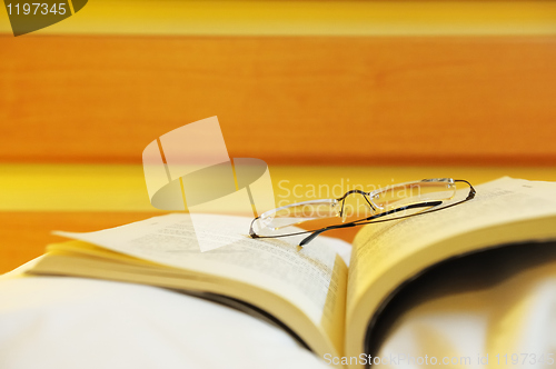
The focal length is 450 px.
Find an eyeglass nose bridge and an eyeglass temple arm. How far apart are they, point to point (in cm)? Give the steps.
Eyeglass nose bridge: at (350, 192), depth: about 27.4 cm
Eyeglass temple arm: at (366, 219), depth: about 23.9 cm
Difference in the image plane: about 1.4 cm
Depth difference = 27.4 - 23.9 = 3.5 cm
Total distance = sqrt(difference in the image plane^2 + depth difference^2) = sqrt(1.4^2 + 3.5^2) = 3.8 cm
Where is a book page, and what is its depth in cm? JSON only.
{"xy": [237, 258], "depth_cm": 18.4}
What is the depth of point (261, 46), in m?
0.394
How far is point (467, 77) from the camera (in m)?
0.382
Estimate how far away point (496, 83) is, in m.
0.383
